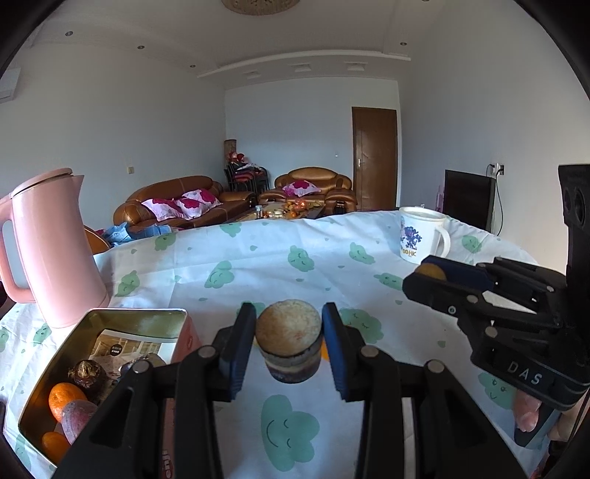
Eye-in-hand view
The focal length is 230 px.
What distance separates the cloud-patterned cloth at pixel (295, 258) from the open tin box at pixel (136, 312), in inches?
about 11.2in
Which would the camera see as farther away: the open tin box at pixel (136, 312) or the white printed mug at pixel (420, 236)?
the white printed mug
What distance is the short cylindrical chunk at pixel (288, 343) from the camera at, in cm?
about 10.4cm
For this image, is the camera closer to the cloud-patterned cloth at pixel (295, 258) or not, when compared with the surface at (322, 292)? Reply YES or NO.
NO
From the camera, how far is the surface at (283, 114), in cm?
about 387.4cm
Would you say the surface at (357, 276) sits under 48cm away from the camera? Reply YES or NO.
YES
